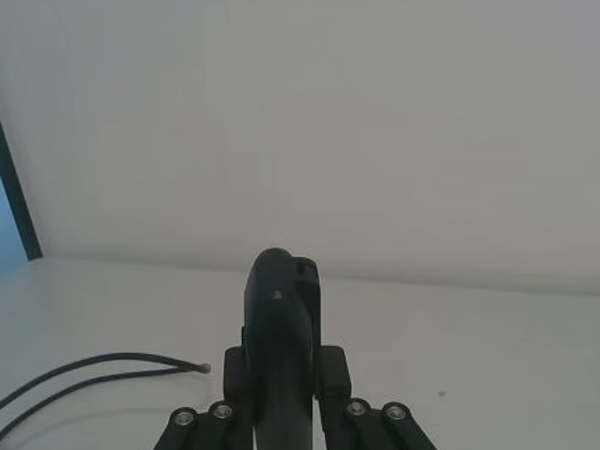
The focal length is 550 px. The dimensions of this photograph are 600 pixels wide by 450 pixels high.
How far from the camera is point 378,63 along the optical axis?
0.549 metres

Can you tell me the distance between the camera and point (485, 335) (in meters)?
0.485

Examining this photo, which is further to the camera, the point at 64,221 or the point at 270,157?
the point at 64,221

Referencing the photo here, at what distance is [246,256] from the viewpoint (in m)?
0.710

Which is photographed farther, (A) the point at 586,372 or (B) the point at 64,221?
(B) the point at 64,221

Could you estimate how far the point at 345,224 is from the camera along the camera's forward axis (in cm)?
63.7

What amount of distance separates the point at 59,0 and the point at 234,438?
26.18 inches

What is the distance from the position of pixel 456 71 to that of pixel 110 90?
1.360 feet

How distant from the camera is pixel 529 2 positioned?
0.484m

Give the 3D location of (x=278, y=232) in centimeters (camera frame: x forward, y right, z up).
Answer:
(67.6, -2.7, -1.0)

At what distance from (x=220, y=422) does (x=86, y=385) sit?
0.390 meters

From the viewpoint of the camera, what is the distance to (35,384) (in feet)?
1.589

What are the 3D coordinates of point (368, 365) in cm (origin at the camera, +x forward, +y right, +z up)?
(46.2, 5.8, -12.0)

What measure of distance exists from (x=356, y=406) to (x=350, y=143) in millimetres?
466

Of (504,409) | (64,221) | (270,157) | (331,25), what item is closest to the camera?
(504,409)

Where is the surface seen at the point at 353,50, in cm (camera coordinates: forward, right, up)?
(55.3, 5.2, 17.3)

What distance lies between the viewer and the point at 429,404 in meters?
0.410

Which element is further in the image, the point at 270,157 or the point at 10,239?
the point at 10,239

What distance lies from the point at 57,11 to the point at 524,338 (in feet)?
2.085

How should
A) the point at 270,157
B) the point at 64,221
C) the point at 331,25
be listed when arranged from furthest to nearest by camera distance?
the point at 64,221 → the point at 270,157 → the point at 331,25

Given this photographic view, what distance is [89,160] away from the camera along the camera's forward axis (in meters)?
0.742

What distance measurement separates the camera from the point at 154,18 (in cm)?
61.8

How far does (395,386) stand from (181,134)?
1.321ft
